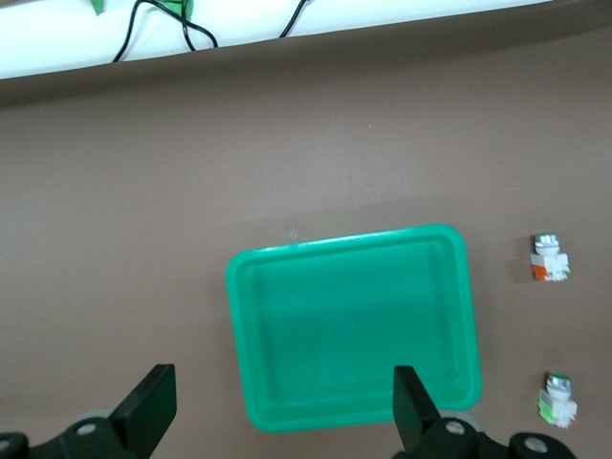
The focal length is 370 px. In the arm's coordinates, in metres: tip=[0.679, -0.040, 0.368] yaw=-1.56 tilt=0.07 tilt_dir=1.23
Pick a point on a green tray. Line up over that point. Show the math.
Green tray: pixel (330, 313)
Spot straight below the gripper: (318, 259)
Gap right in the image: about 0.016 m
Gap up in the image: about -0.079 m
Image right, in the arm's axes = (cos(yaw), sin(yaw)) = (cos(-1.56), sin(-1.56)) = (0.011, -1.000)
Image up, in the arm's axes = (-sin(yaw), cos(yaw)) = (1.000, 0.011)
Move = gap right * image right + gap up * image up = 0.016 * (0.011, -1.000) + (-0.079) * (1.000, 0.011) = (-0.079, -0.017) m
Goal = tip + move = (0.679, -0.040) + (-0.079, -0.017) = (0.600, -0.057) m
Distance to move = sqrt((-0.079)^2 + (-0.017)^2) = 0.081 m
Lined up already (within 0.02 m)? 0.081 >= 0.02, so no
